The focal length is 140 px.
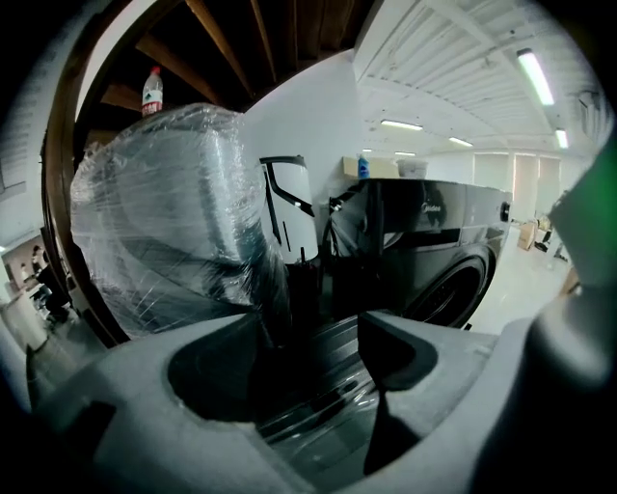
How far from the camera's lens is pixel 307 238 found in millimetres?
1176

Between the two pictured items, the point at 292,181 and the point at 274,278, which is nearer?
the point at 274,278

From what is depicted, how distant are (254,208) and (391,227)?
341mm

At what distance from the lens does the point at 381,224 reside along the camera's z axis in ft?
0.777

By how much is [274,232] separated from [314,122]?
1214 millimetres

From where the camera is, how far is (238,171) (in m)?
0.319

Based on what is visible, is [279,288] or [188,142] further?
[279,288]

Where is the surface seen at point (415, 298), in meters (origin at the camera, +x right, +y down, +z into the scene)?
(0.260, 0.136, 0.295)

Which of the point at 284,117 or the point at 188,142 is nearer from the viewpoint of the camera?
the point at 188,142

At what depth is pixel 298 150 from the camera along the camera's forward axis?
1.333m

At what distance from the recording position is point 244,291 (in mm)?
337

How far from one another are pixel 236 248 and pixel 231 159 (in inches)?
8.30

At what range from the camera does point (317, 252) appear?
51.42 inches

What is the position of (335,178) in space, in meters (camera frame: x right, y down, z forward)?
(0.291, -0.710, 1.494)

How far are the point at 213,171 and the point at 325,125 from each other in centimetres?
152.2

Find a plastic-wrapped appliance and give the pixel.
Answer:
[163,223]

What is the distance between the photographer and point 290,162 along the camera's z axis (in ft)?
3.180

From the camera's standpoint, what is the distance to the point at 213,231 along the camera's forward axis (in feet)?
0.917
